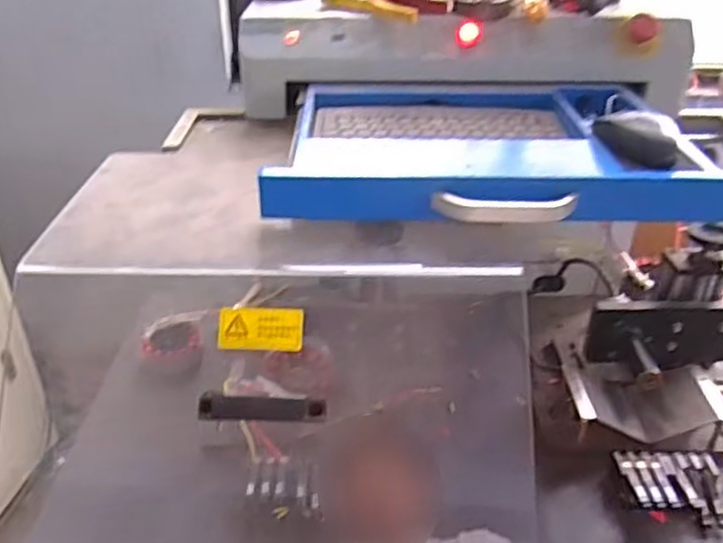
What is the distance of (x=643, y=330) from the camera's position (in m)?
0.87

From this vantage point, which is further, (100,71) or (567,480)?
(100,71)

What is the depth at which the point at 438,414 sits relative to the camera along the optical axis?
2.954 feet

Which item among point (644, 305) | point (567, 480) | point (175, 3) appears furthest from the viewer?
point (175, 3)

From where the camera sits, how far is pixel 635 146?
69.7cm

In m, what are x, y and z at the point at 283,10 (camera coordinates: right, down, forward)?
(-0.105, -0.349, 0.904)

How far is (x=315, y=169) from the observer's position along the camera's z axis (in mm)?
659

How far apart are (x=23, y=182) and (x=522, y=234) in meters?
1.37

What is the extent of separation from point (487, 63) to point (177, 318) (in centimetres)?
55.8

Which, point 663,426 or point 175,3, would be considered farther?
point 175,3

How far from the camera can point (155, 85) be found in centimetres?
166.3

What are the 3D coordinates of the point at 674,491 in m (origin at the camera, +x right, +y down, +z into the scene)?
(0.339, 0.239, 0.729)

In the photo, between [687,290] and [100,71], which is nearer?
[687,290]

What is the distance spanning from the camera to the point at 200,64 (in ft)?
5.34

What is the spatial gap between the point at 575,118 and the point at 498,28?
0.550ft

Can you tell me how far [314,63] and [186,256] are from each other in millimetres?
383

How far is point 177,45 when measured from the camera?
1628mm

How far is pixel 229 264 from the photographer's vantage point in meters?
0.62

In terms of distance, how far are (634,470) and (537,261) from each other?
1.330 feet

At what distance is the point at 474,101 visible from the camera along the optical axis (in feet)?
2.81

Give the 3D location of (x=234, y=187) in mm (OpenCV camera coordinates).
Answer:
(-142, -94, 748)

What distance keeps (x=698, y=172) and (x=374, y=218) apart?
32.1 cm

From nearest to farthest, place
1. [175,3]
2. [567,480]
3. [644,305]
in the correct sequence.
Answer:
[567,480]
[644,305]
[175,3]
